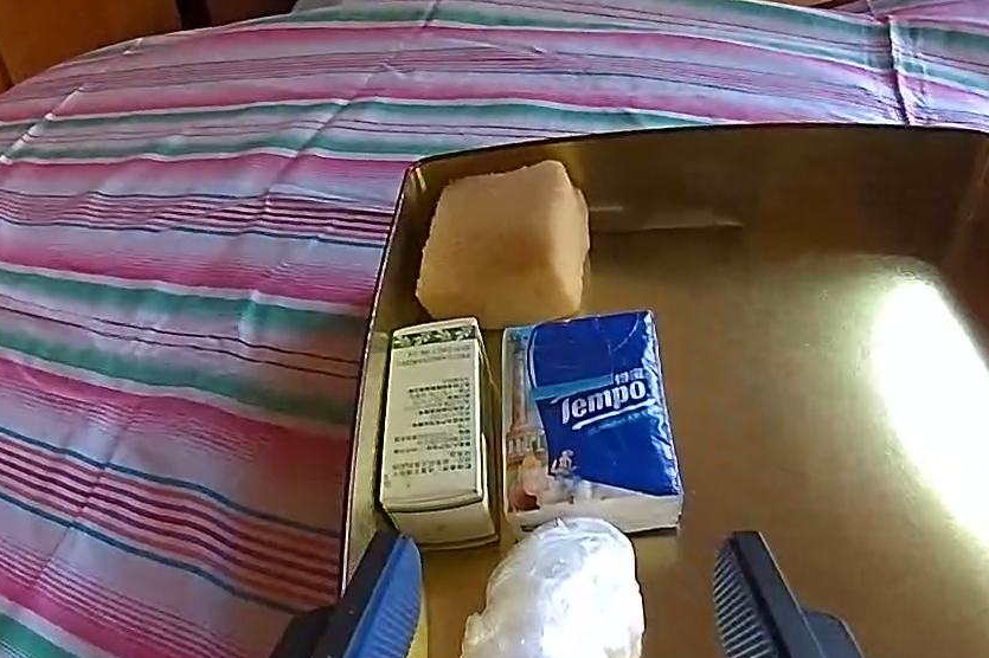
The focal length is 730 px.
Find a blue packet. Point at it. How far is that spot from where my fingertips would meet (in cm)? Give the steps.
Where the fingertips would meet: pixel (564, 541), depth ≈ 13.1 cm
Blue packet: pixel (584, 400), depth ≈ 22.5 cm
Forward = object depth − fingertip depth = 22.5 − 13.1 = 9.4 cm
Right of the fingertips ≈ 0.6 cm
Down from the fingertips ≈ -2.0 cm
Distance = √(forward² + right² + down²) = √(9.4² + 0.6² + (-2.0)²) = 9.6 cm
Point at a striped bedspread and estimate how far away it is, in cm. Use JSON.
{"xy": [64, 373], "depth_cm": 28.7}
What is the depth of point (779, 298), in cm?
29.3
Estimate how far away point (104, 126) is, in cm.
46.1
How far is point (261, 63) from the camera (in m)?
0.49
